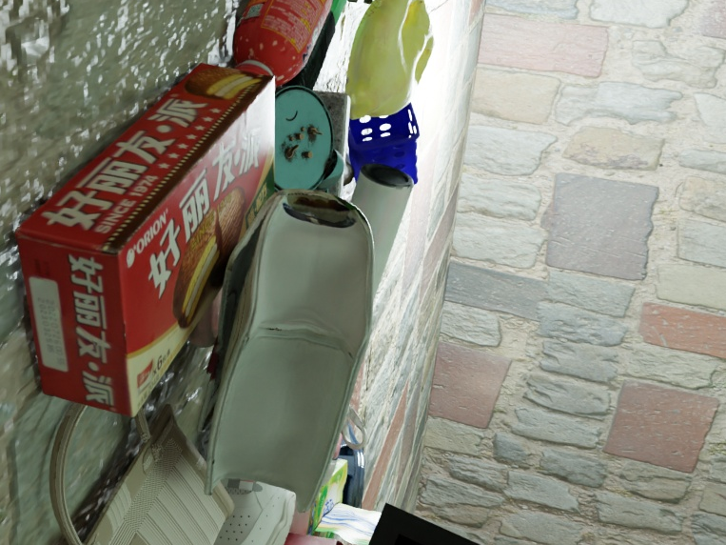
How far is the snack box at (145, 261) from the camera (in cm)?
54.5
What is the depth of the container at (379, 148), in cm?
107.9
